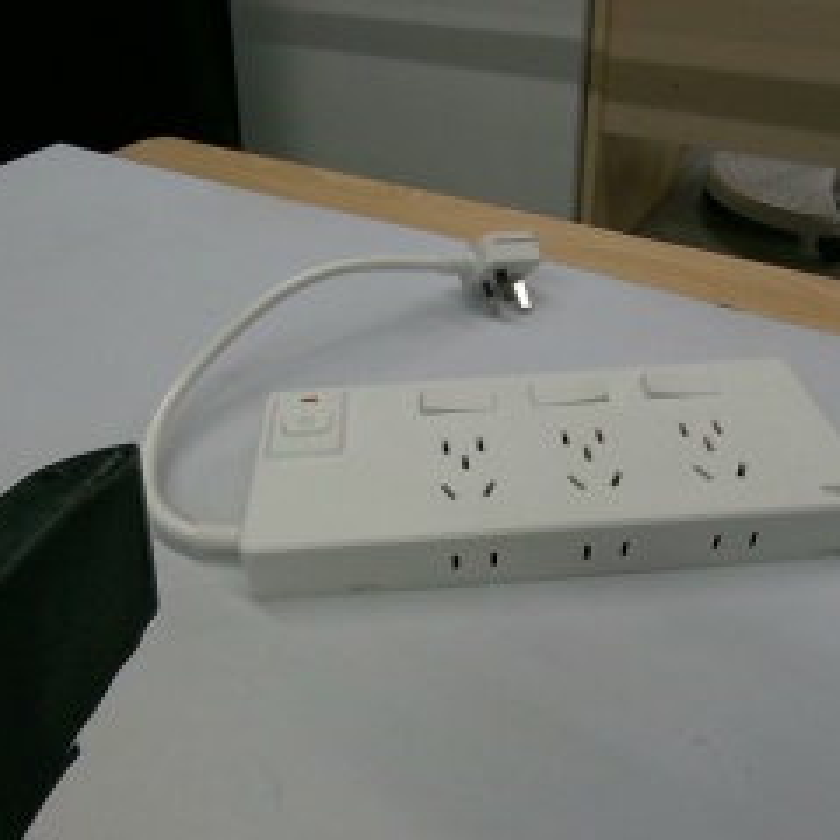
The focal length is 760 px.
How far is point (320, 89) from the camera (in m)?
1.753
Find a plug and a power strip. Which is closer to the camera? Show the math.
Plug: pixel (505, 253), depth ≈ 37.8 cm
Power strip: pixel (460, 481), depth ≈ 26.4 cm
Comparison: 26.4 < 37.8
Answer: power strip
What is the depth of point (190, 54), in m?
1.436
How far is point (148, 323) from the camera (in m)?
0.403
